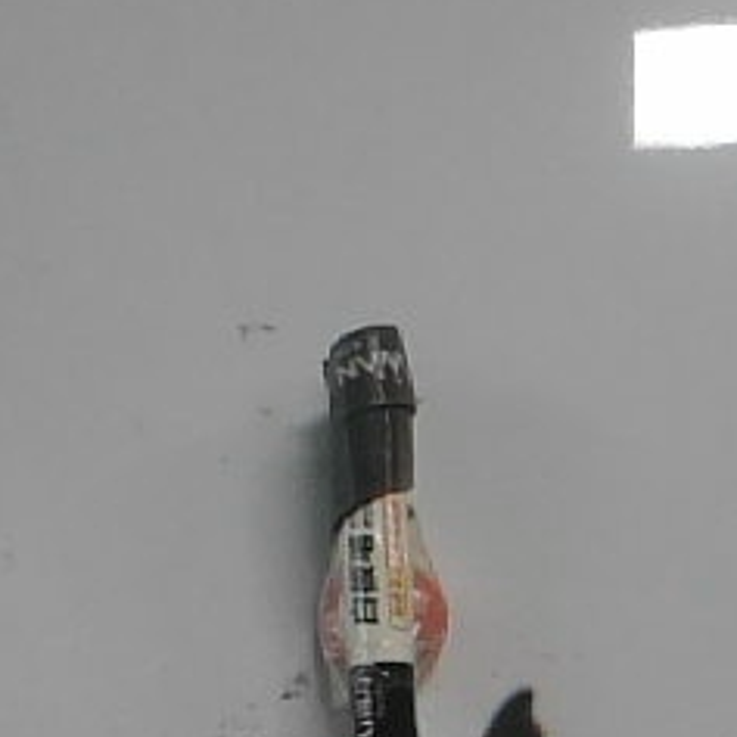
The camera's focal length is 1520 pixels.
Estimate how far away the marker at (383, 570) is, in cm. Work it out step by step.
Actual span ≈ 2.3 cm
Edges: (328, 570), (430, 570)
Span in pixels = 430 - 328 = 102 px
Distance from the camera = focal length · actual span / span in pixels = 1520 · 2.3 / 102 = 34.3 cm
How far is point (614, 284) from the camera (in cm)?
38.6
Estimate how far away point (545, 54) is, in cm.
40.5
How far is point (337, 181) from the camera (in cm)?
39.5
